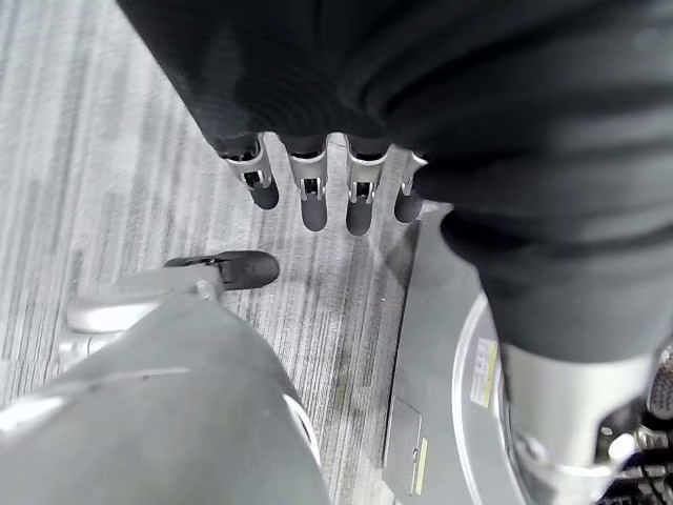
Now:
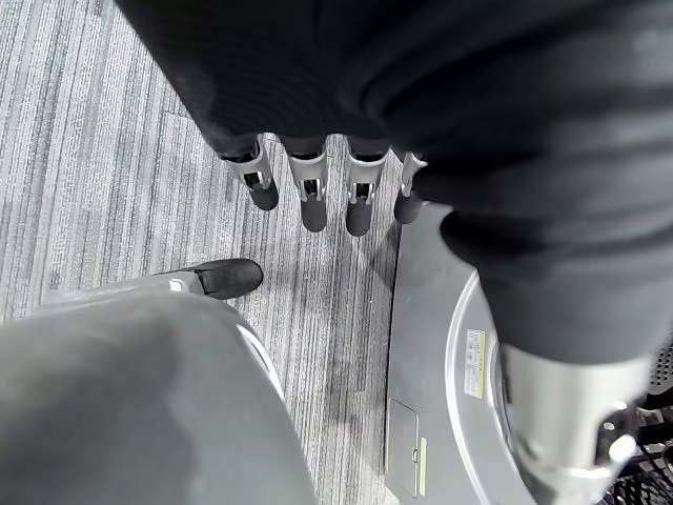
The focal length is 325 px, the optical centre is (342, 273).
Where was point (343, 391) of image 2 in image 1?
[348, 385]
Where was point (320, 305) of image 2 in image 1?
[332, 299]
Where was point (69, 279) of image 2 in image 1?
[93, 260]
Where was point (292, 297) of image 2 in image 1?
[306, 289]
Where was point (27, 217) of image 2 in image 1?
[55, 195]
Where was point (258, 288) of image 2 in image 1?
[274, 280]
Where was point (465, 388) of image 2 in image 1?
[471, 396]
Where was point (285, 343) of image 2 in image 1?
[296, 334]
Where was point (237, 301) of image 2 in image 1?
[252, 292]
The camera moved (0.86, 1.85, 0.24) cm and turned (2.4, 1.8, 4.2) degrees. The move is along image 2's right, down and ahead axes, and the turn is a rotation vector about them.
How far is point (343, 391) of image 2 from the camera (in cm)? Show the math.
In image 1: (348, 385)
Lens distortion: small
With the camera's turn undone = (348, 385) rotated by (-2.4, -1.8, -4.2) degrees = (347, 400)
Parallax in y = 400 - 391 = 9 px, too small to triangulate
Estimated depth ~ 65.1 cm
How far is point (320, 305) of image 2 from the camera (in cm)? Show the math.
In image 1: (332, 299)
Lens distortion: small
With the camera's turn undone = (332, 299) rotated by (-2.4, -1.8, -4.2) degrees = (324, 314)
Parallax in y = 314 - 305 = 9 px, too small to triangulate
Estimated depth ~ 63.2 cm
